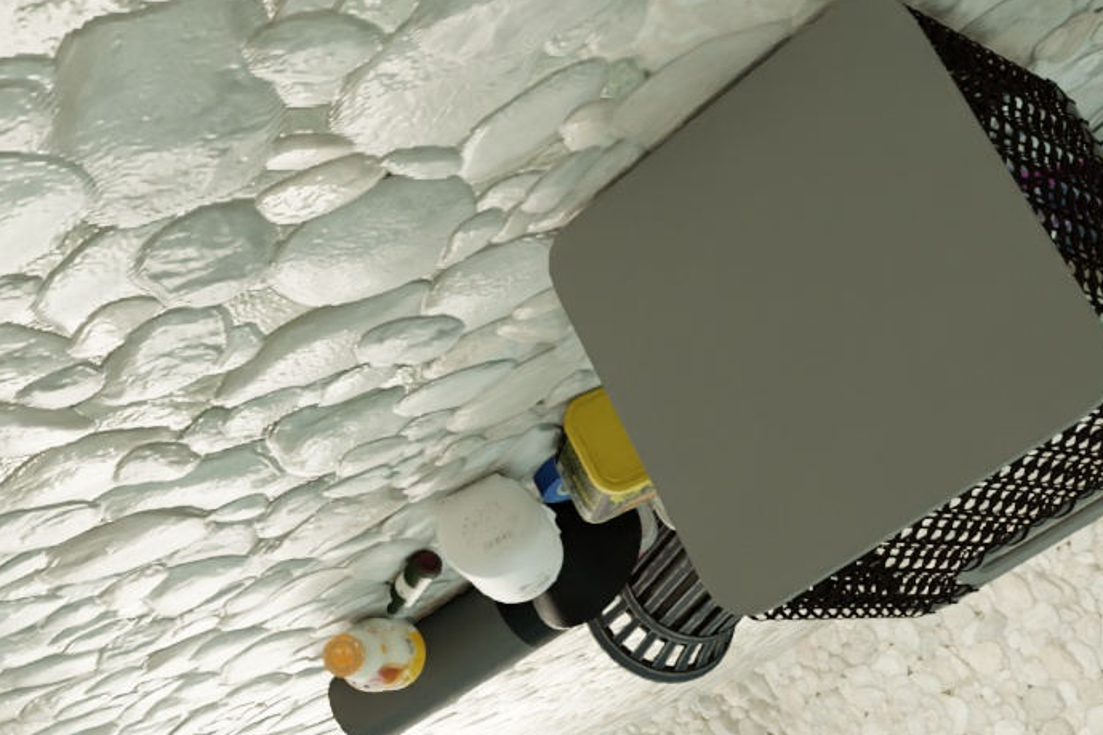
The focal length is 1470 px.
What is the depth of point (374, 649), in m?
1.220
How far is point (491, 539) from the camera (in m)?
1.071
